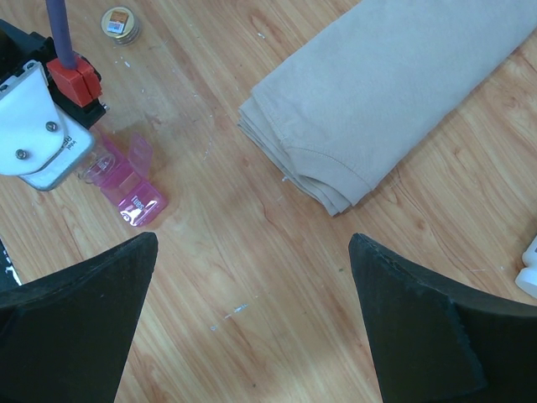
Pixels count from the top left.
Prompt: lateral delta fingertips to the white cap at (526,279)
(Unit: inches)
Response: Looks like 9.2 inches to the right.

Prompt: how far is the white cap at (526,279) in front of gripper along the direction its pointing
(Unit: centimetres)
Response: 4.8 centimetres.

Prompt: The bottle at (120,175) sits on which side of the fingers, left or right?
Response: The bottle at (120,175)? left.

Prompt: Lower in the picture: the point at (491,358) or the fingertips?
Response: The point at (491,358) is lower in the picture.

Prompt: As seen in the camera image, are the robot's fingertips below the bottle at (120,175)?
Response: Yes.

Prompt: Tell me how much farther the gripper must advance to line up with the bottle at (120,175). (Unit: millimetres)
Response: Still 150 millimetres.

